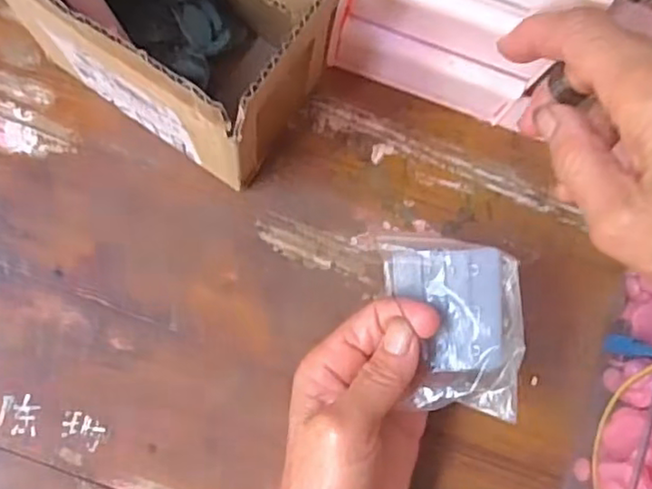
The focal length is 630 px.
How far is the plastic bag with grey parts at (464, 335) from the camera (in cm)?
28.9
